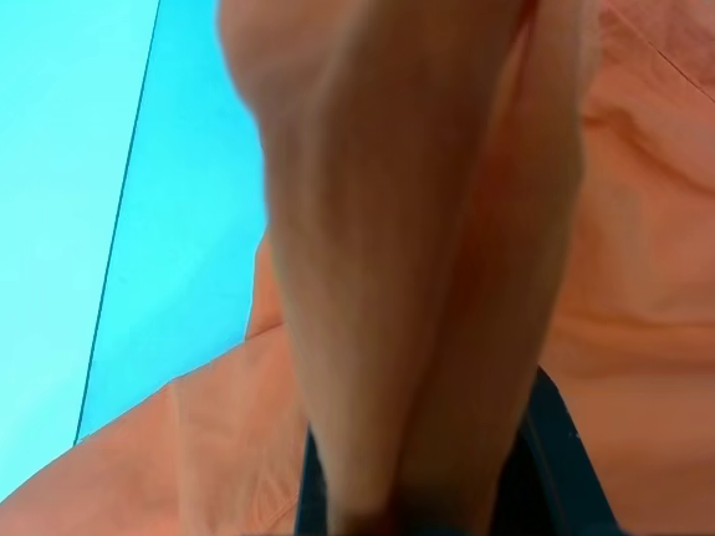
> What's the range from the camera to the surface at 35,159? Roughly is fine.
0.31 m
> Of the surface at 688,54 and the surface at 403,423, which is a longer way from the camera?
The surface at 688,54
> How far away from the viewer does the surface at 437,235 sit? Roughly is fine.
0.08 m
> Can you see whether the surface at 562,115 or the surface at 72,167 is farther from the camera?
The surface at 72,167
> What's the camera depth reading for the surface at 539,194? Roughly is fine.
0.08 m
> If you stretched a string from the surface at 688,54 straight to the surface at 539,194, how long would it be? Roughly is fine.
0.13 m
